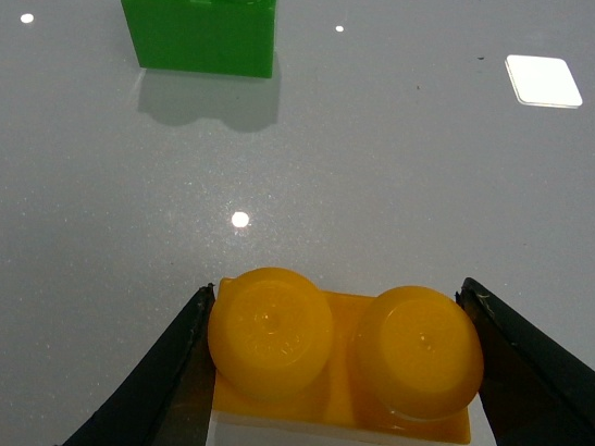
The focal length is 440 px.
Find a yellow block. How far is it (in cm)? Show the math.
Position in the image: (389, 363)
Opposite edges: (209, 335), (482, 371)
Size in the image = √((482 - 209)² + (371 - 335)²) = 275 px
Actual size ≈ 5.3 cm
Distance = focal length × actual size / size in the image = 440 × 5.3 / 275 = 8.5 cm
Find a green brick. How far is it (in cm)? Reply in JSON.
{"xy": [201, 16], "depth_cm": 18.1}
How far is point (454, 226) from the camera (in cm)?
17.5
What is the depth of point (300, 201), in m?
0.177
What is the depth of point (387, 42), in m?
0.235
